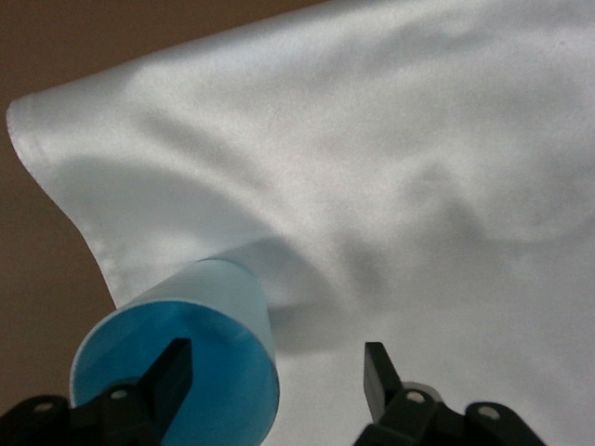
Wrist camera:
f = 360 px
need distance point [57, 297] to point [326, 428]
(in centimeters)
18.9
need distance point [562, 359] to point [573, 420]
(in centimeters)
4.1
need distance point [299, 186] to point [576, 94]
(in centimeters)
14.7
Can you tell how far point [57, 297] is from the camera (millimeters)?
223
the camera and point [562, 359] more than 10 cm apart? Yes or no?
Yes.
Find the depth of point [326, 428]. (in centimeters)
22.9
